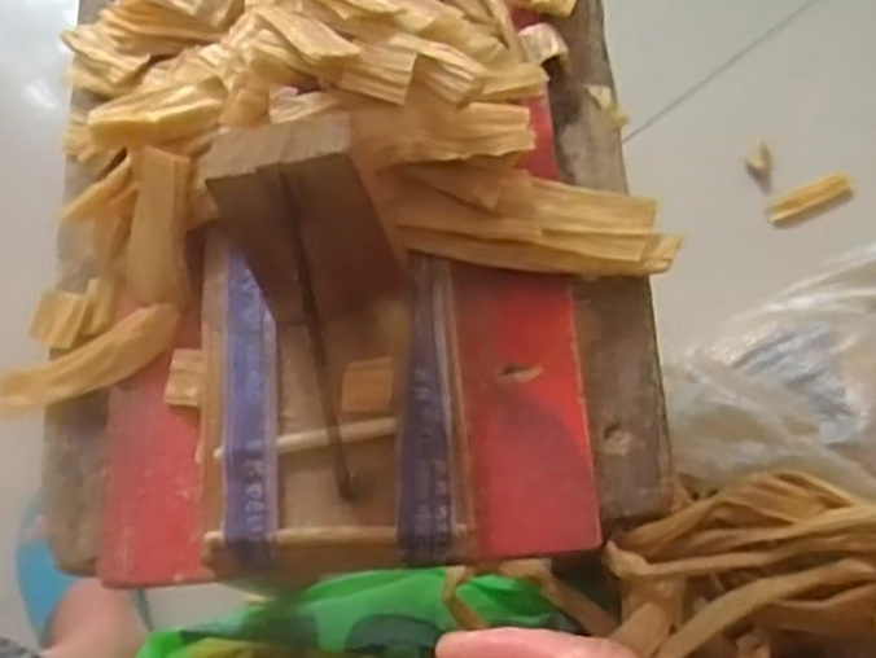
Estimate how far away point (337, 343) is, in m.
0.238
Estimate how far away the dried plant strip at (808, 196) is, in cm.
82.2
